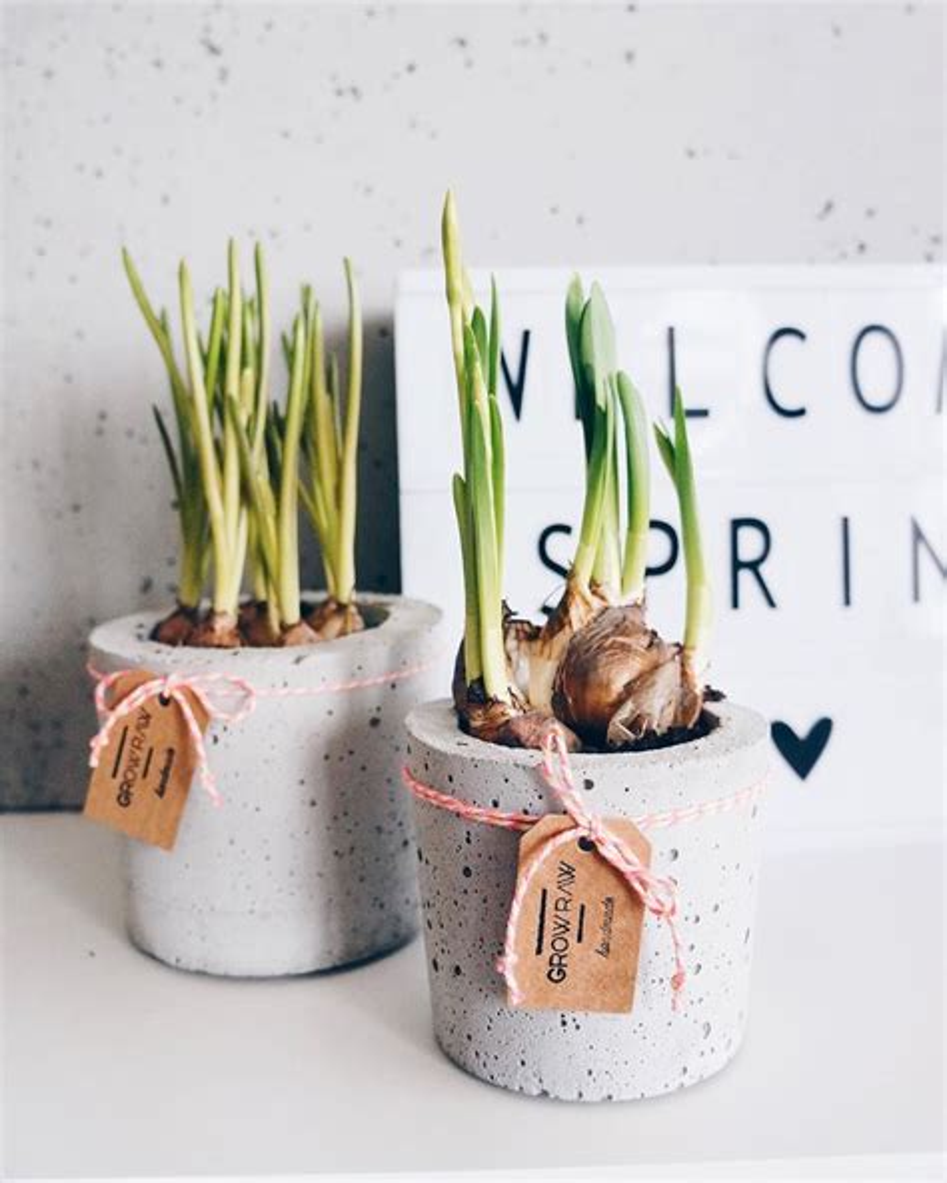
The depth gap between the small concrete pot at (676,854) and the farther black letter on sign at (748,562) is 22 cm.
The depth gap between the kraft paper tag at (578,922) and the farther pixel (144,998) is 9 cm.
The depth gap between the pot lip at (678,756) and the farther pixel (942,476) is 22 cm.
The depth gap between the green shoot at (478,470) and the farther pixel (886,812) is 22 cm.
